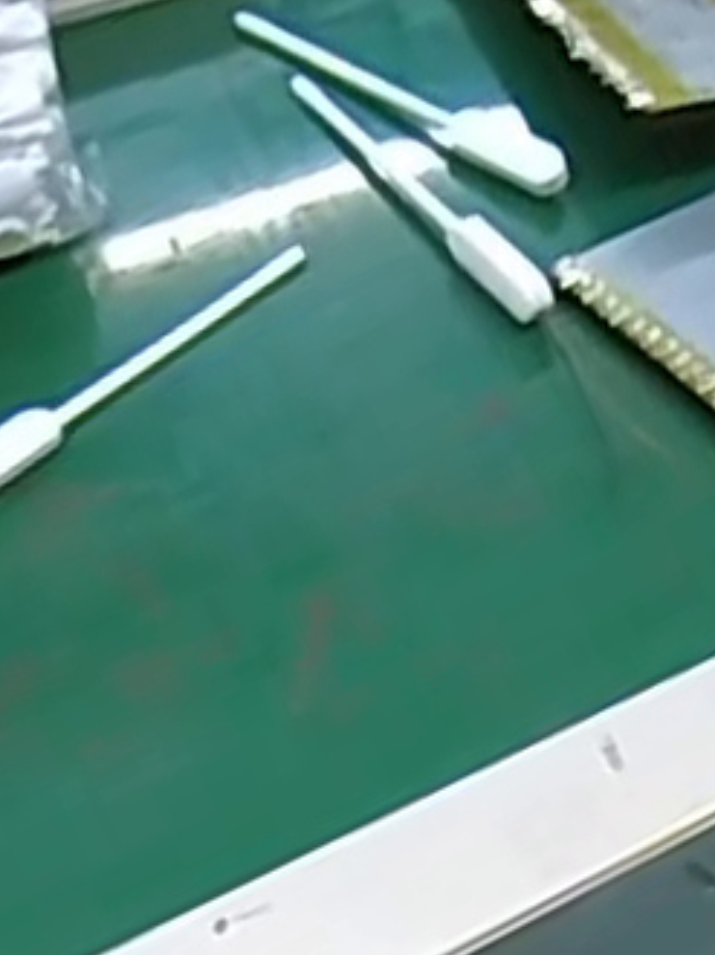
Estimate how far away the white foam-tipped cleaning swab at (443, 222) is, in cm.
58.8
